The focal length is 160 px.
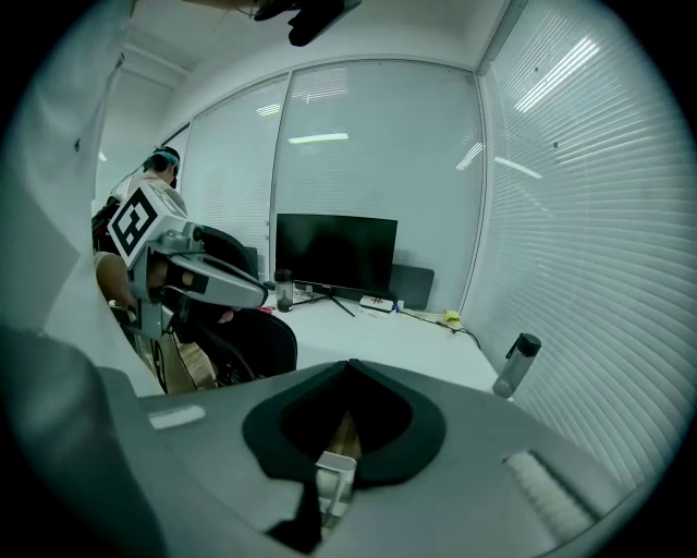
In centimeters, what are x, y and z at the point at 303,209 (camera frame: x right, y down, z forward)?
(-27.2, -43.3, 93.8)

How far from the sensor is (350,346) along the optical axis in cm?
57.5

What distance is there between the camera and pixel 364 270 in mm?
781

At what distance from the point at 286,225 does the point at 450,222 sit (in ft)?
2.833

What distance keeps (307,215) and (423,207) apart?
604mm

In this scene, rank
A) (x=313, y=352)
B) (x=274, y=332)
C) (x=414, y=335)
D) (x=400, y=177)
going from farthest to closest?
(x=400, y=177) → (x=414, y=335) → (x=313, y=352) → (x=274, y=332)

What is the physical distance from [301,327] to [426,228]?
0.796 meters

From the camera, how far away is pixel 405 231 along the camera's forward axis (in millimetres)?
847

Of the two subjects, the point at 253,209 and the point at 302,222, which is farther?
the point at 253,209

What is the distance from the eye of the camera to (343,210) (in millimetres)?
892

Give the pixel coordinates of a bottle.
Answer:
(516, 365)

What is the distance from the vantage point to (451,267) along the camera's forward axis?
0.835m

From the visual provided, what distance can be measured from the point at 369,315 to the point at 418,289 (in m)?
0.305

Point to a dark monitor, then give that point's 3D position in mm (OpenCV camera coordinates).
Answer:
(337, 252), at (-53, -137, 778)

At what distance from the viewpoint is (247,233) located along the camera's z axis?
102.0 centimetres

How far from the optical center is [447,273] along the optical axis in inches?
33.38

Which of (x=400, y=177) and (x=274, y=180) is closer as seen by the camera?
(x=400, y=177)

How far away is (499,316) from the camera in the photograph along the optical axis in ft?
1.775

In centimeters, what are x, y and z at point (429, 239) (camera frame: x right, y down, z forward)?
(44.3, -22.7, 82.8)
